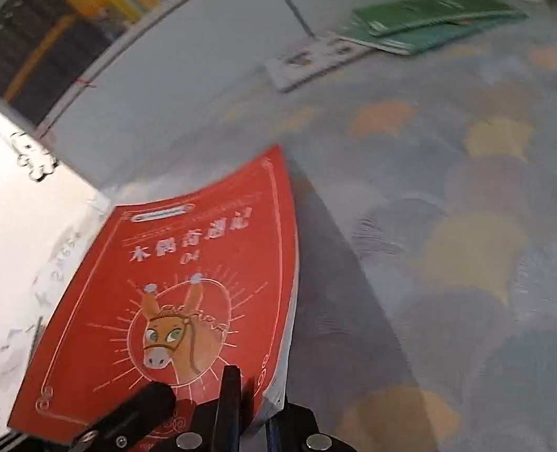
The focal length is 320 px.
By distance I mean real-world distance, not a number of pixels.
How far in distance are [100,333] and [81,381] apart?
0.100 feet

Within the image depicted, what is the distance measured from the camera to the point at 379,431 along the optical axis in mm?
101

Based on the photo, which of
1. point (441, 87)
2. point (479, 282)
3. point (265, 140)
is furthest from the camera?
point (265, 140)

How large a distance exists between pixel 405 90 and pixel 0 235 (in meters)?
1.787

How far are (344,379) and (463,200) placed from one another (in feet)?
0.349

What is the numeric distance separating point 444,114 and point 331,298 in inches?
5.93

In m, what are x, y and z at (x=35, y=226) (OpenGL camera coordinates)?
(-1.335, 0.072, -1.435)

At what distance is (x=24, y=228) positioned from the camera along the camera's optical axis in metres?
1.361

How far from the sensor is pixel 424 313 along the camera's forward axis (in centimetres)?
12.3

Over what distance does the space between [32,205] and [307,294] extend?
1.931 metres

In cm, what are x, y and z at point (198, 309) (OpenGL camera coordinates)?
(-3.9, -4.0, -14.8)

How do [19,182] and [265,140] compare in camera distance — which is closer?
[265,140]

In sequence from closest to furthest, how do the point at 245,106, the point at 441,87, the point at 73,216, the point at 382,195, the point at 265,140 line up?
1. the point at 382,195
2. the point at 441,87
3. the point at 265,140
4. the point at 245,106
5. the point at 73,216

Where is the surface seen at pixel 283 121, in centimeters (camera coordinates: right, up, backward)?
(0.7, 9.7, -28.9)

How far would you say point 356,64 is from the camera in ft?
0.973

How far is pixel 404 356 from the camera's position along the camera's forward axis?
4.57 inches

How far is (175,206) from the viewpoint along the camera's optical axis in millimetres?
217

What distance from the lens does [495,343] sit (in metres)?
0.099

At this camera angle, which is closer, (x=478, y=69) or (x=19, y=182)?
(x=478, y=69)

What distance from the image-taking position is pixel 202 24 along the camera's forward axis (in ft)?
1.353

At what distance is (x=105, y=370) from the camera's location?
0.126 m

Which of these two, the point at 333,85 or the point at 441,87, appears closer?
the point at 441,87

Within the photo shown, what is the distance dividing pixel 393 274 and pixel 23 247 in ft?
5.914
